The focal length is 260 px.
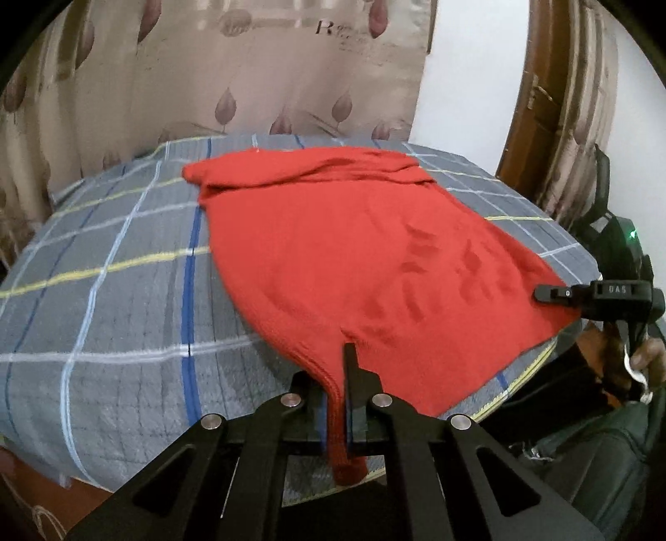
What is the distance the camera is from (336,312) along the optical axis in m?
0.17

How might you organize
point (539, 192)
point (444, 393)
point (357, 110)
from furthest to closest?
point (539, 192) > point (357, 110) > point (444, 393)

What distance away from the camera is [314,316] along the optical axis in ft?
0.54

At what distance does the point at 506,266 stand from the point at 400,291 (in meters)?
0.17

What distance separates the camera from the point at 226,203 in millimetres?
271

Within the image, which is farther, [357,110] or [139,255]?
[357,110]

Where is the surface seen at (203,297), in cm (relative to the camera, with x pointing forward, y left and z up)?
(17.9, 9.9, -1.3)

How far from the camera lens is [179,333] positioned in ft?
0.50

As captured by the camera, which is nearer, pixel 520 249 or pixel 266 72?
pixel 520 249

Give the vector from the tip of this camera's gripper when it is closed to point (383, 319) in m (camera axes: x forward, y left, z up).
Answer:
(0.040, -0.035, 0.008)

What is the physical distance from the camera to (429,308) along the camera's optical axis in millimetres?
183

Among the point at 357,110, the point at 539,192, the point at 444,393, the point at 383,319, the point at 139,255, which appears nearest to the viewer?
the point at 444,393

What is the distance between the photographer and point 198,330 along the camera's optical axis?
15.7cm

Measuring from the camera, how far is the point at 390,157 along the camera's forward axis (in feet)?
1.52

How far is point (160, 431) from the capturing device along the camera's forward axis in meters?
0.10

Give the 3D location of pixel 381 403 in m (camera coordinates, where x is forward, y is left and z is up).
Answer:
(0.072, -0.015, -0.038)

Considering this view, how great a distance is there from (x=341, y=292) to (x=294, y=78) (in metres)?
0.56

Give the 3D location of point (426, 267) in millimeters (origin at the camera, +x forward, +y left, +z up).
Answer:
(221, -84, 11)

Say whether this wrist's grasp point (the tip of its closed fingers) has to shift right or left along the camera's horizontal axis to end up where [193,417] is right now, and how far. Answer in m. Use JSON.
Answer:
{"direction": "left", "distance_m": 0.078}

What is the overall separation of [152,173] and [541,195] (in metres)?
1.53

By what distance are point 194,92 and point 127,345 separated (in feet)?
1.87

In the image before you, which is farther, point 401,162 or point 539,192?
point 539,192

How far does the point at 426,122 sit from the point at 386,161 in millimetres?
384

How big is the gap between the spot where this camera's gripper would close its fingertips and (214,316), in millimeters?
93

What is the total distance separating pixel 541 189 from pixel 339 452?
146.2 centimetres

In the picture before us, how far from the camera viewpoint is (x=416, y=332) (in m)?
0.17

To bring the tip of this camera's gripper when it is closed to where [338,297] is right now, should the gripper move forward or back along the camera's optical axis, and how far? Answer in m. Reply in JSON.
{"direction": "forward", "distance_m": 0.055}
